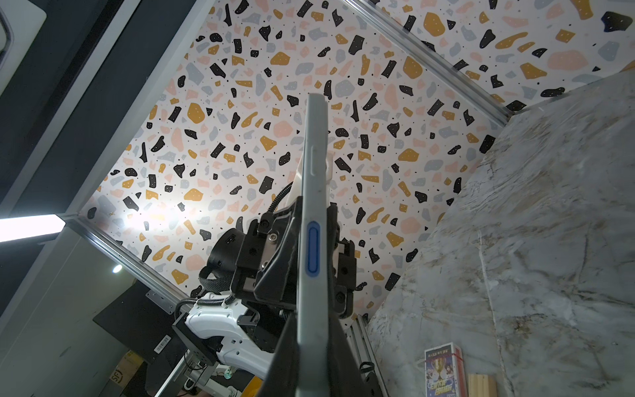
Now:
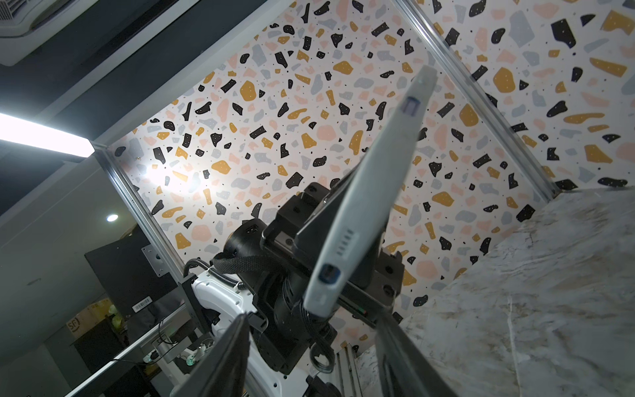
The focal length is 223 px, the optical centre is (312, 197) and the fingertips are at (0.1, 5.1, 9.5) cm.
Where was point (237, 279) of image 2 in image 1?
[223, 297]
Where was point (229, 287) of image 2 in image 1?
[218, 307]
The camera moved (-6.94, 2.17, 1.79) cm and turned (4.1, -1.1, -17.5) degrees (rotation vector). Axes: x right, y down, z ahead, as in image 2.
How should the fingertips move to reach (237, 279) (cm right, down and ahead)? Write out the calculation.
In image 1: (223, 297)
Lens distortion: small
Corrected for the turn = (223, 297) rotated by (-4.1, 1.1, 17.5) degrees = (196, 284)
Shift in x = 196 - 237 = -41 px
Pixels from centre = 196 - 312 = -116 px
Depth = (focal length * move right - pixels from centre * move ahead) / shift = (223 * (-6.94) - (-116) * 1.79) / (-41) = (-1547.62 - (-207.64)) / (-41) = -1339.98 / (-41) = 32.7 cm
Right of the camera ~ -11.1 cm
Down from the camera ~ 11.3 cm
Offset = (right, down, depth) - fingertips = (-11.1, 11.3, 32.7) - (0.1, 5.1, 9.5) = (-11.2, 6.2, 23.2) cm
Between the fingers? no
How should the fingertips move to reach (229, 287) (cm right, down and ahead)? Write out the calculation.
In image 1: (218, 307)
Lens distortion: small
Corrected for the turn = (218, 307) rotated by (-4.1, 1.1, 17.5) degrees = (188, 292)
Shift in x = 188 - 229 = -41 px
Pixels from centre = 188 - 312 = -124 px
Depth = (focal length * move right - pixels from centre * move ahead) / shift = (223 * (-6.94) - (-124) * 1.79) / (-41) = (-1547.62 - (-221.96)) / (-41) = -1325.66 / (-41) = 32.3 cm
Right of the camera ~ -12.1 cm
Down from the camera ~ 12.3 cm
Offset = (right, down, depth) - fingertips = (-12.1, 12.3, 32.3) - (0.1, 5.1, 9.5) = (-12.2, 7.2, 22.8) cm
Between the fingers? no
